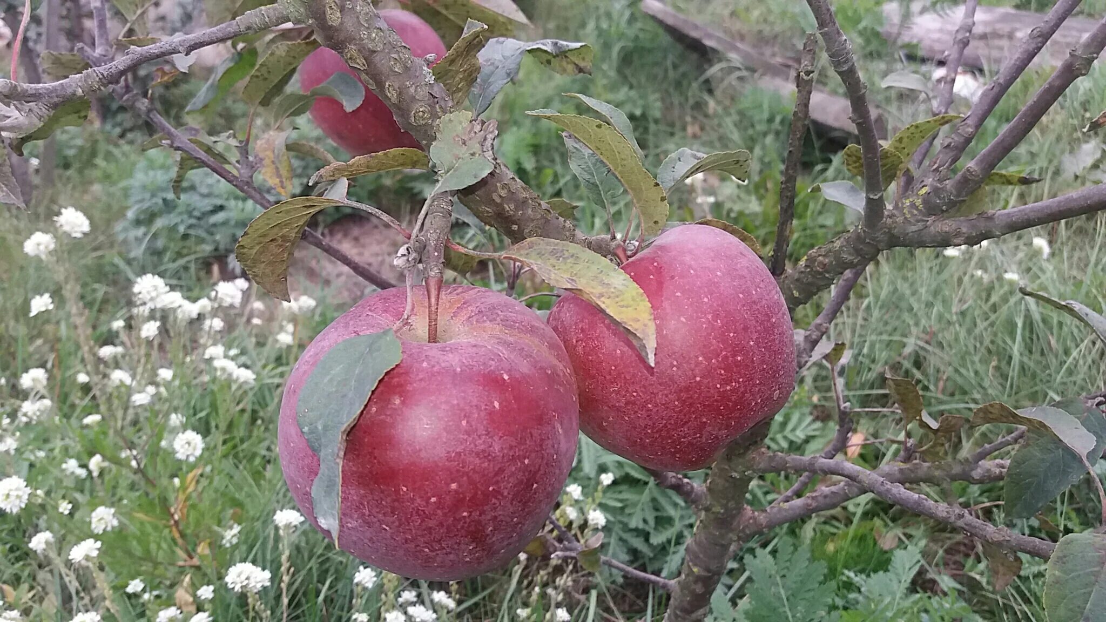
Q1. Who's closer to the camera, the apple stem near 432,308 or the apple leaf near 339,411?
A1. the apple leaf

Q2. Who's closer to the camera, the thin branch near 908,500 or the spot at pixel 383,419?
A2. the spot at pixel 383,419

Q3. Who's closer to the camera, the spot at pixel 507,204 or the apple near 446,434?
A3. the apple near 446,434

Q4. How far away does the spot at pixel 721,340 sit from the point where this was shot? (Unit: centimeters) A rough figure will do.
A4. about 28 cm

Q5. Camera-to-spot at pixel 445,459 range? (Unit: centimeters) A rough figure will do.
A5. about 25 cm

